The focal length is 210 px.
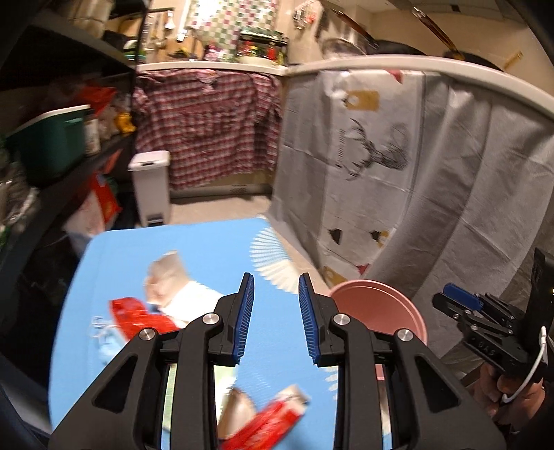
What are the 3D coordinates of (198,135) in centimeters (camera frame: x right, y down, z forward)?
(-42.1, -48.3, 101.8)

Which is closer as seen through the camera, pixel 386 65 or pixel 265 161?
pixel 386 65

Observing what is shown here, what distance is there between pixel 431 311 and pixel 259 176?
119.9 cm

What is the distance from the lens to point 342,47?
2.473 ft

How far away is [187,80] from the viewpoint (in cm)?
82.8

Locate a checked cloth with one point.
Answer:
(207, 128)

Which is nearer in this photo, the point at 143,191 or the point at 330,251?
the point at 330,251

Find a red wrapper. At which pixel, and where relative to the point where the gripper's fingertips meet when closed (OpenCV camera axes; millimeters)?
(138,318), offset (-175, 83, 78)

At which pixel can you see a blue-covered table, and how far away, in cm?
[207,249], 43.4 cm

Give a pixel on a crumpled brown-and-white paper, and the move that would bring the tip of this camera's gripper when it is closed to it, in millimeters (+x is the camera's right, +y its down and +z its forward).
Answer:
[169, 280], offset (-171, 53, 170)

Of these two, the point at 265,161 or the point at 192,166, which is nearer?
the point at 192,166

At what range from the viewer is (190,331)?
0.228ft

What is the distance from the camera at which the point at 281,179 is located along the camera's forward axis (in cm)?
113.7

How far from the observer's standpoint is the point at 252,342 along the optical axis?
27.4 cm

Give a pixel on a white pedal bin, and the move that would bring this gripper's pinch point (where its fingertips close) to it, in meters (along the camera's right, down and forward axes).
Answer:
(150, 187), offset (-0.594, -0.215, 0.733)

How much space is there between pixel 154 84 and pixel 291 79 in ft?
2.360

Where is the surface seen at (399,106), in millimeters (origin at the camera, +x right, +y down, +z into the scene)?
(304, -295, 405)

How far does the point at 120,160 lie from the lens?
2.767ft

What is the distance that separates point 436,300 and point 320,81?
0.808m

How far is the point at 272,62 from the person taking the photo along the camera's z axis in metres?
1.045

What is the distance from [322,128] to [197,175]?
74.8cm

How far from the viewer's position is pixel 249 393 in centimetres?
20.7
